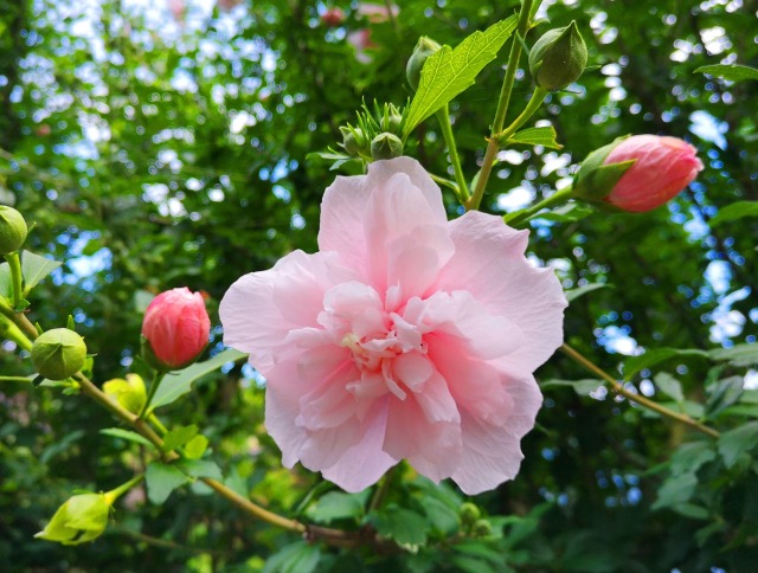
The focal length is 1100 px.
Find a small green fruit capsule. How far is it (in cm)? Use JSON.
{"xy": [558, 58], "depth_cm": 27.7}
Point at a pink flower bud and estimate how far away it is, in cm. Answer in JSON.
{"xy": [651, 172], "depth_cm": 28.5}
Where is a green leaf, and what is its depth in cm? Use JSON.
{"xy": [455, 71], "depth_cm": 28.1}
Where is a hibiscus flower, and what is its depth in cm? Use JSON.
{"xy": [400, 335], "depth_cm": 26.8}
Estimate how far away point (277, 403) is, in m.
0.287
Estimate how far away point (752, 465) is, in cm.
39.9
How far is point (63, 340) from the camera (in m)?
0.294
